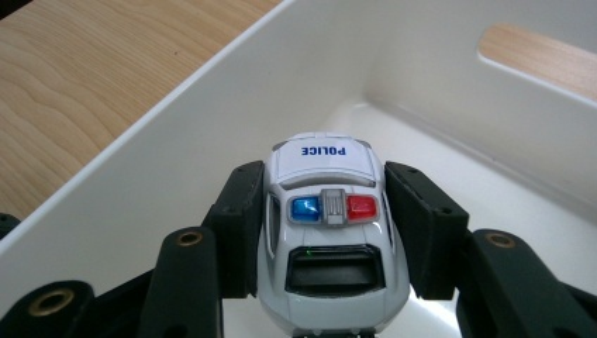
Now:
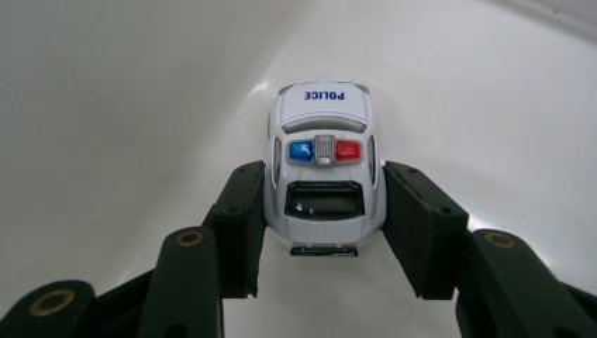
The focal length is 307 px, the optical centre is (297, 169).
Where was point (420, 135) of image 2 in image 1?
hidden
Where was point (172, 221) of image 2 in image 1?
hidden
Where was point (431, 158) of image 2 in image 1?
hidden
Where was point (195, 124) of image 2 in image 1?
hidden
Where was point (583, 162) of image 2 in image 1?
hidden
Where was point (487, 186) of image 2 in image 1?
hidden
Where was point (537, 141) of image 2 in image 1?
hidden
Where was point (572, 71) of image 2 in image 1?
[507, 202]
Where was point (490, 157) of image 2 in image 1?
hidden
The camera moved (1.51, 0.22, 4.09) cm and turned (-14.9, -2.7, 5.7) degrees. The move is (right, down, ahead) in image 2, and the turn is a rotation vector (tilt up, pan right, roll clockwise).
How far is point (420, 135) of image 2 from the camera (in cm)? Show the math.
In image 1: hidden, so can't triangulate
Depth by eye ≈ 12.4 cm
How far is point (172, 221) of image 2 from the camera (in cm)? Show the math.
In image 1: hidden, so can't triangulate
Depth by eye ≈ 13.1 cm
